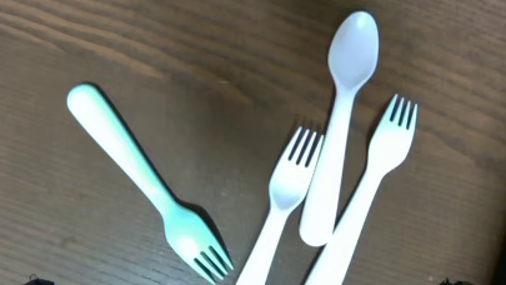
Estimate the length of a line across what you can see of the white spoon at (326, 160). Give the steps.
True span: about 15.9 cm
Edges: (306, 243), (364, 11)
Span in pixels = sqrt((364 - 306)^2 + (243 - 11)^2) = 239 px
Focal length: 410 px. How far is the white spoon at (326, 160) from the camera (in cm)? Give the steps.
Distance from the camera = focal length * true span / span in pixels = 410 * 15.9 / 239 = 27.3 cm
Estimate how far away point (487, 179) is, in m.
0.280
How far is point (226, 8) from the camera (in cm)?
28.3
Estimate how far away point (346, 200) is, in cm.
27.5
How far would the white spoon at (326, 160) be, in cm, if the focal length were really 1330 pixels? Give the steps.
Distance from the camera = focal length * true span / span in pixels = 1330 * 15.9 / 239 = 88.5 cm
